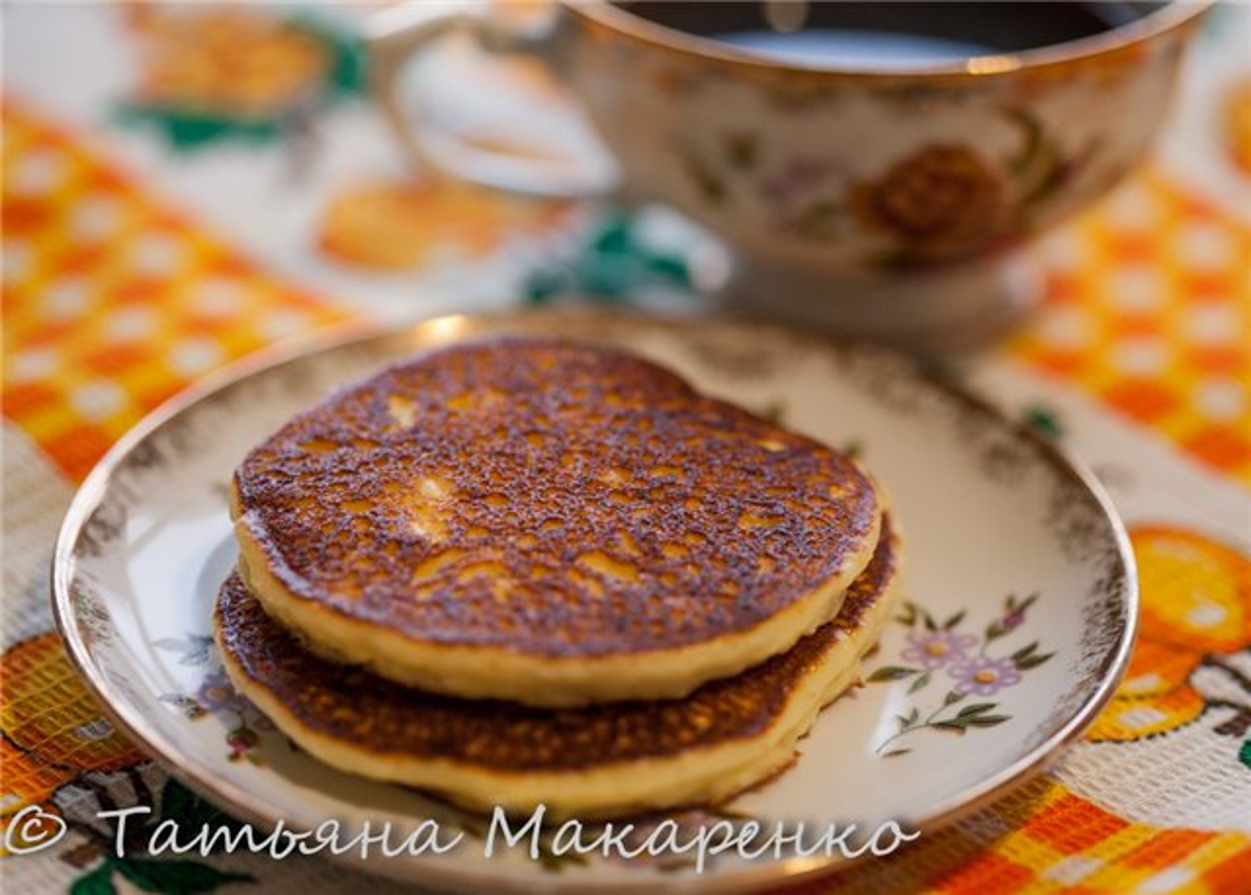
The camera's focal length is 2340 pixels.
Question: Tell me the distance from the camera to the spot at (1234,694).
[A] 66.8 centimetres
[B] 34.5 centimetres
[C] 17.9 centimetres
Answer: B

Question: How far is it from the spot at (792,135) over to the top pancake at (550,526)?
[A] 15.2 centimetres
[B] 10.7 centimetres
[C] 7.5 centimetres
Answer: B

Question: Give me the range from the camera to the top pancake at (550,526).
[A] 14.9 centimetres
[B] 32.4 centimetres
Answer: B

Question: Looking at this photo, what's the depth of the spot at (794,411)?
[A] 19.6 centimetres
[B] 39.8 centimetres
Answer: B

Question: From the camera, how far is the spot at (612,81)?
[A] 20.0 centimetres
[B] 28.8 centimetres
[C] 41.7 centimetres
Answer: C

Question: Range to the spot at (792,135)?
[A] 19.3 centimetres
[B] 40.0 centimetres
[C] 82.9 centimetres
[D] 9.3 centimetres
Answer: B

Question: Tell me the distance between the spot at (794,411) and the spot at (612,81).
[A] 4.7 centimetres
[B] 6.9 centimetres
Answer: B

